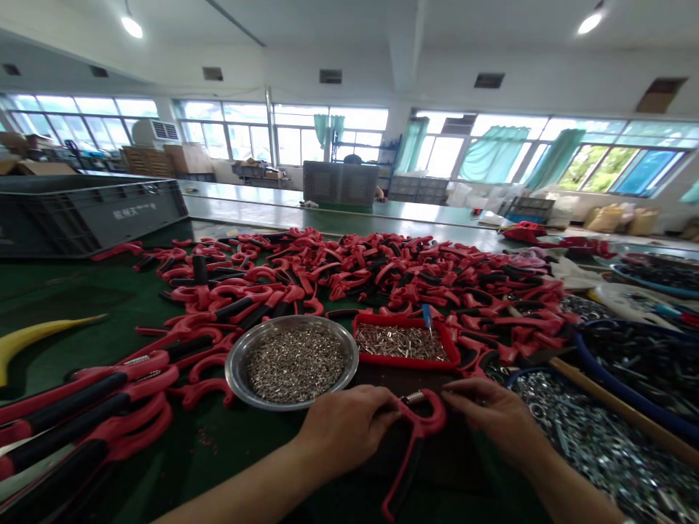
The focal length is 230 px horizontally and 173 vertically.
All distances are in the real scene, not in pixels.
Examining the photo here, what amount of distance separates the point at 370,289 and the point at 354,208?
5.198 feet

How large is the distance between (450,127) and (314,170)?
16.279ft

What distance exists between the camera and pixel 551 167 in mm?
5315

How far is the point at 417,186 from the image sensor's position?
16.388ft

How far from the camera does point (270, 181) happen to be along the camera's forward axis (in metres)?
6.237

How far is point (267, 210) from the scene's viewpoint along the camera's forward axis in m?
7.404

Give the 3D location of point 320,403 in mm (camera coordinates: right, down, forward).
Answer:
(-31, 202, 239)

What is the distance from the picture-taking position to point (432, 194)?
5059mm

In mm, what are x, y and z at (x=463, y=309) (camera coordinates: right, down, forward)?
(274, 153, 540)

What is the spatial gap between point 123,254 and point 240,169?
6.961 m

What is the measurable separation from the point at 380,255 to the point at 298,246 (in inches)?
10.69

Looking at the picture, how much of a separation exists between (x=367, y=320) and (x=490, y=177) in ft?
22.846

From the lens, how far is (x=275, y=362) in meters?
0.348

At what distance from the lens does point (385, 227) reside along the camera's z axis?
698.6 cm

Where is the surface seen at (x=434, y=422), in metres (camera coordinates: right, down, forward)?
(0.102, 0.258, 0.268)

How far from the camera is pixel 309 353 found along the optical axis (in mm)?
370

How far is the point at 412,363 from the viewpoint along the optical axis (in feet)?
1.176
